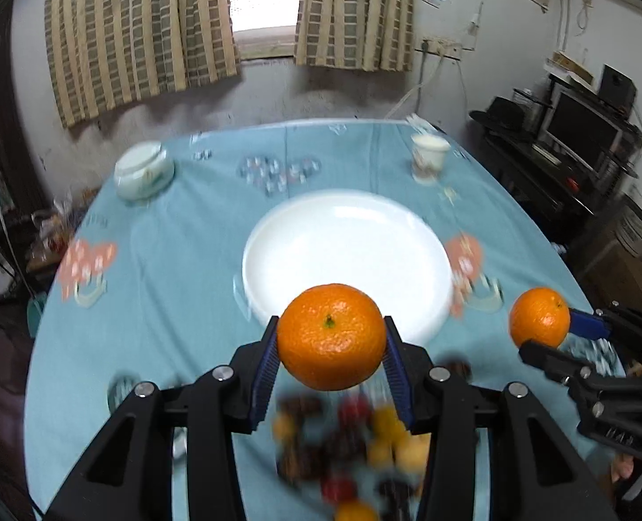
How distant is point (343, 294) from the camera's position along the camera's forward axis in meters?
0.104

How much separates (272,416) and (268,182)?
0.393m

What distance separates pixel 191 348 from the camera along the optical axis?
0.911 feet

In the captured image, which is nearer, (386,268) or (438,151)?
(386,268)

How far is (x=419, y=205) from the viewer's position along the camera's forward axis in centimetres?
44.0

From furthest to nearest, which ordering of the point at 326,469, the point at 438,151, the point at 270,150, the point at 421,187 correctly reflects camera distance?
the point at 270,150, the point at 421,187, the point at 438,151, the point at 326,469

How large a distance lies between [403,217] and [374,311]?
31.0cm

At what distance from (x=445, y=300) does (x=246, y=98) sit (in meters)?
1.075

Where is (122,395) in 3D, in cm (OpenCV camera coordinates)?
(-23.3, 15.9, 22.6)

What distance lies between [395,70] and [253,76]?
56.3 centimetres

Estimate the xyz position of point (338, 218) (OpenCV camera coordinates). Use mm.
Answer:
(25, -62, 400)

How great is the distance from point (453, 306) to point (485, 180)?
330mm

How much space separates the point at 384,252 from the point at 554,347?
0.873ft

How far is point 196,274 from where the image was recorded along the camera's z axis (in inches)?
13.54

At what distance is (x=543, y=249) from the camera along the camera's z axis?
368 millimetres

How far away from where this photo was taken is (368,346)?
0.092 meters

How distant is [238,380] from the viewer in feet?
0.235

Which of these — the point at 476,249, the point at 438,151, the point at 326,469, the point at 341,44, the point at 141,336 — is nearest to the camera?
the point at 326,469

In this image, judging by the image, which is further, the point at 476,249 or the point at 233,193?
the point at 233,193

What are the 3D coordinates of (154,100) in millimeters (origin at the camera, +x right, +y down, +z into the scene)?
(-702, -659, 833)

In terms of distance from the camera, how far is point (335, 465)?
0.638ft

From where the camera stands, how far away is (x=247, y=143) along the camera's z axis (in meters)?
0.572

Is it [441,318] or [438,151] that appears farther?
[438,151]
